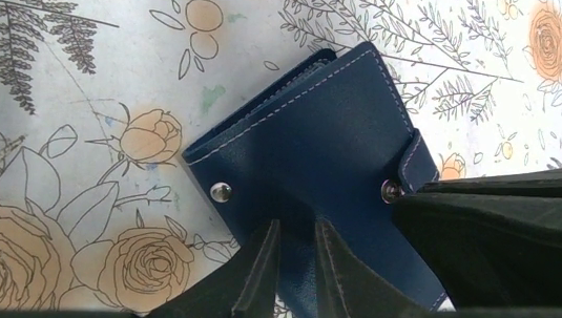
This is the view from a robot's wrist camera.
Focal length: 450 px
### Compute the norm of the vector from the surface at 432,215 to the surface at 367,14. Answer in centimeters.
9.3

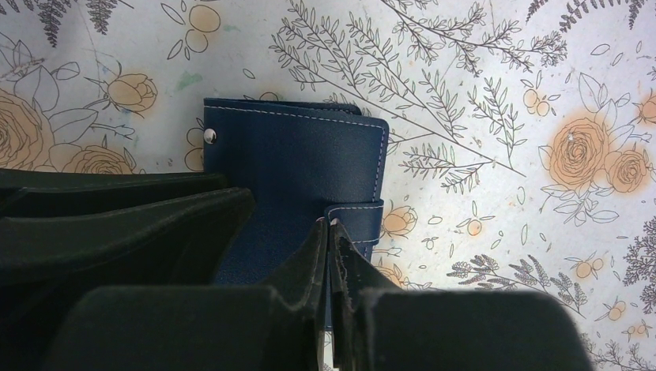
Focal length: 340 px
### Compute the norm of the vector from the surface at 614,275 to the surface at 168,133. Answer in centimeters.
28.3

